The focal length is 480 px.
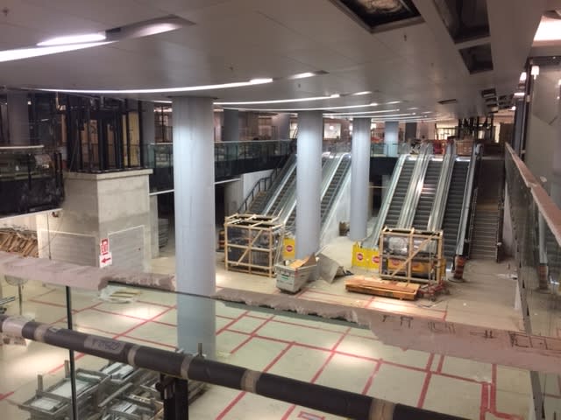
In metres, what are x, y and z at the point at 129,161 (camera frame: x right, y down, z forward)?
(-5.38, -1.73, 17.06)

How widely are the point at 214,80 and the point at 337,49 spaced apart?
280cm

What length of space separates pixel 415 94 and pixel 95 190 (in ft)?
30.7

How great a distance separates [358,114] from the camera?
21141mm

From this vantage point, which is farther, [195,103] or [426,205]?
[426,205]

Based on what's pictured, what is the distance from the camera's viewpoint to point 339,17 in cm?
390

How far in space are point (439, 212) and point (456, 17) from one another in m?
15.5

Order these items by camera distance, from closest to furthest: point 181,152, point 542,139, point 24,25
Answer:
point 24,25 < point 181,152 < point 542,139

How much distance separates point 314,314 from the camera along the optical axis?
68.2 inches

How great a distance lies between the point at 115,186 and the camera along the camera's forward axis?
14.9 meters

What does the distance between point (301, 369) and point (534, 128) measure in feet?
30.1

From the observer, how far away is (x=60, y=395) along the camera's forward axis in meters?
7.05

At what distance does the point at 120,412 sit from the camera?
24.1 ft

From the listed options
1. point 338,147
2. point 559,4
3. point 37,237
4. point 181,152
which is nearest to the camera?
point 559,4

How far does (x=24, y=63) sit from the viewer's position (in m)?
5.71

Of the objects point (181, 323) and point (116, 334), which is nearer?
point (181, 323)

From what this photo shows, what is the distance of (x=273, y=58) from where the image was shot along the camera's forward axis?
223 inches

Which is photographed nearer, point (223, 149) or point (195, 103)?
point (195, 103)

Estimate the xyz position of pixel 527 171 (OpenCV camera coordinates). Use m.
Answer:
(3.62, -0.57, 7.05)

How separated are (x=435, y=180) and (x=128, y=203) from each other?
14.5m

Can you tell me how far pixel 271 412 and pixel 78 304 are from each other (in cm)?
604

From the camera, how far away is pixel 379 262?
57.1 ft

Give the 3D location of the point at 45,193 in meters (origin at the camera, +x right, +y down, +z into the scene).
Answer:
(-6.85, -0.47, 13.96)
